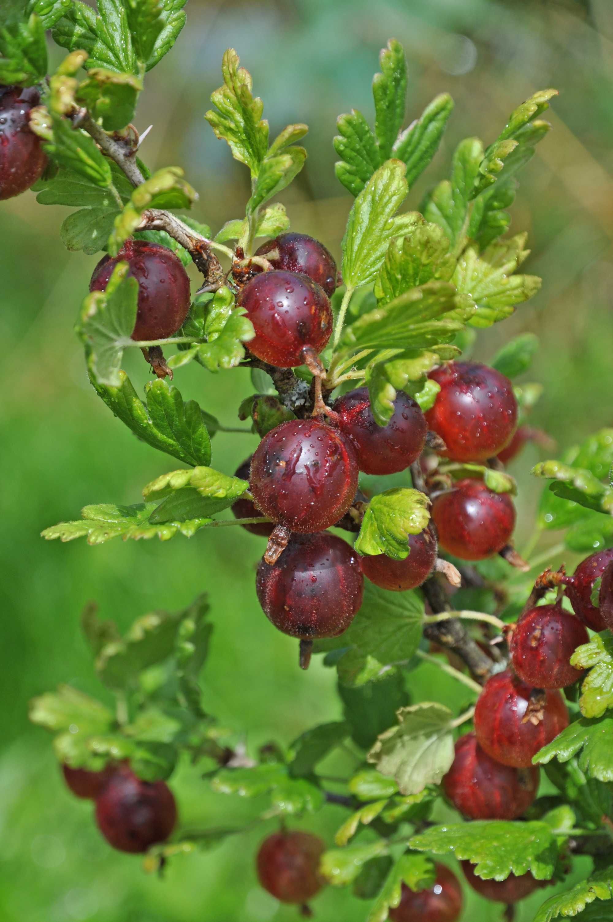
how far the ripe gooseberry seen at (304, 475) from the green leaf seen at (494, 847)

7.2 cm

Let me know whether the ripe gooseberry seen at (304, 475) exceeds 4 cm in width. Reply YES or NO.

NO

